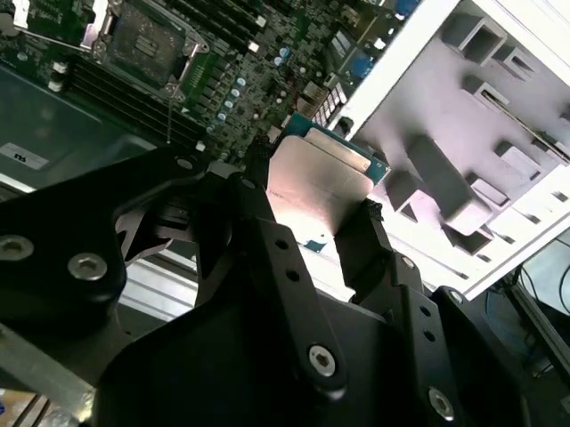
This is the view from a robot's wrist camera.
| farthest of pixel (x=321, y=228) and pixel (x=488, y=209) | pixel (x=488, y=209) |
| pixel (x=283, y=197) distance to camera | 144 mm |
| pixel (x=552, y=310) distance from viewpoint | 1638 mm |
